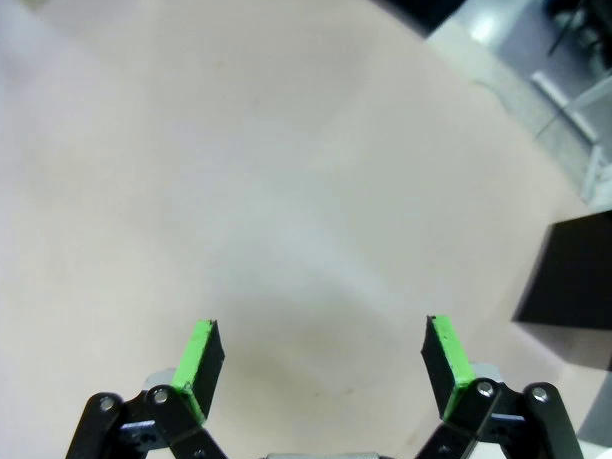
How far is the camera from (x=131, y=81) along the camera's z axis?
0.279 meters

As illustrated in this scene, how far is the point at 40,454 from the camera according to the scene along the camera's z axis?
0.741 feet

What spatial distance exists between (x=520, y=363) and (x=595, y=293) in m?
0.116

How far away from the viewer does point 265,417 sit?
263 millimetres

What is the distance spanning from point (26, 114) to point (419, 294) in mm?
397

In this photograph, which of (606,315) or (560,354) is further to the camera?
(560,354)

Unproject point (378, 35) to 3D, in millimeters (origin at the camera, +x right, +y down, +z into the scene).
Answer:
(70, -190, 318)

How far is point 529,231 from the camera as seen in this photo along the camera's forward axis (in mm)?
317

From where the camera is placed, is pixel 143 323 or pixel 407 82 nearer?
pixel 143 323

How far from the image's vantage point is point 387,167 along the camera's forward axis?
0.302m

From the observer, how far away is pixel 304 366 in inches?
10.74

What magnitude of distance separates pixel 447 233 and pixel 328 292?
0.385 ft

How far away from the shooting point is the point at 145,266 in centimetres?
26.5

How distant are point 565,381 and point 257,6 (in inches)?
19.96

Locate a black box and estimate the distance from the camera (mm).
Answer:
(578, 274), 250 mm

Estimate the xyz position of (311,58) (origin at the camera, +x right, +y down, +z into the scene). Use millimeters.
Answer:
(5, -154, 304)

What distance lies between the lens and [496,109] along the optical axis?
1.077ft
